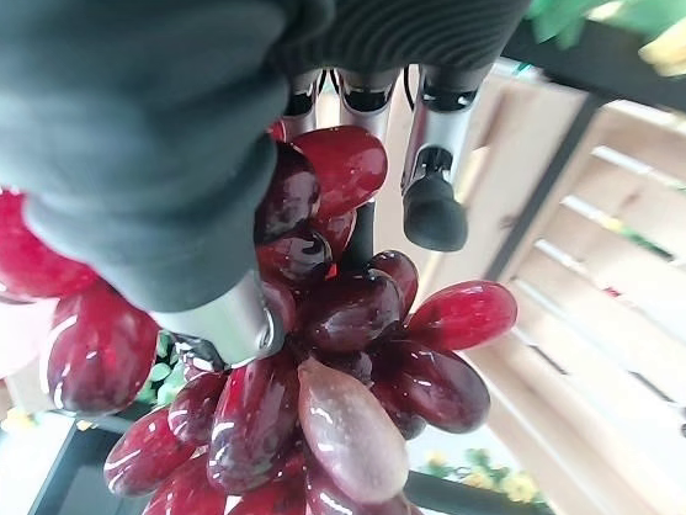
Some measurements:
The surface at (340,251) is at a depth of 0.124 m.
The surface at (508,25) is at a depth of 0.078 m.
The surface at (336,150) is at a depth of 0.108 m.
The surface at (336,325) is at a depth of 0.110 m.
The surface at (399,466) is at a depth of 0.085 m.
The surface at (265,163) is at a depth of 0.063 m.
